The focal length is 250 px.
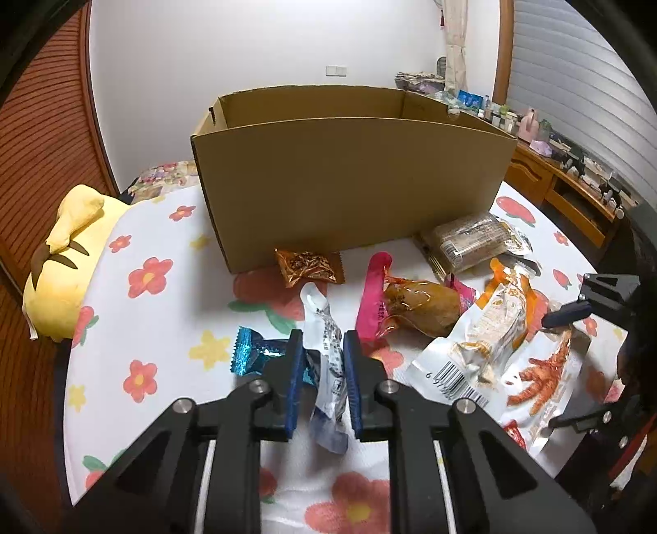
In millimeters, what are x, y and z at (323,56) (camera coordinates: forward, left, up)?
(1397, 20, 1640)

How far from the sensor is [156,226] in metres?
0.26

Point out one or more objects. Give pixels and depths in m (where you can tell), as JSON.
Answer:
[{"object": "cluttered wooden desk", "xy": [573, 181]}, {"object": "pink-ended packet", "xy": [406, 304], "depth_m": 0.151}, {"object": "blue candy packet", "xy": [255, 353], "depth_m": 0.137}, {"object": "orange packet", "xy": [308, 267], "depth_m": 0.191}, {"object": "open cardboard box", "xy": [349, 180], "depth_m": 0.171}, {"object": "silver-white snack packet", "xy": [328, 357], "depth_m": 0.100}]

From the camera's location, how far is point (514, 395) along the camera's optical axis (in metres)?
0.12

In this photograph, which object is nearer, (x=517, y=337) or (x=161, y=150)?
(x=517, y=337)

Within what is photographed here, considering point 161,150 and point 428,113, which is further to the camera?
point 161,150

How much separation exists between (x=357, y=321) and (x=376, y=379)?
73 millimetres

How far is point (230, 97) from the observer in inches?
10.50

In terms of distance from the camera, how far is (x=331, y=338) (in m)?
0.11

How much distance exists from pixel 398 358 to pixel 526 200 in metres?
0.41

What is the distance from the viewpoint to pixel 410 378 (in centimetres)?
12.9

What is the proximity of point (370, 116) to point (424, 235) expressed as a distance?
248mm

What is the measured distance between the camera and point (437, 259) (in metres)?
0.22

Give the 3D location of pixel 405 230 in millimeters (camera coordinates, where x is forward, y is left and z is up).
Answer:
(233, -76, 40)

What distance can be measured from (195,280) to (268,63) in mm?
1923

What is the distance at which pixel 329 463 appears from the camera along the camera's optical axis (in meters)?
0.11

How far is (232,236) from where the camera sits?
0.18 meters

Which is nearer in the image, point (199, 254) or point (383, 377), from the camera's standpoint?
point (383, 377)
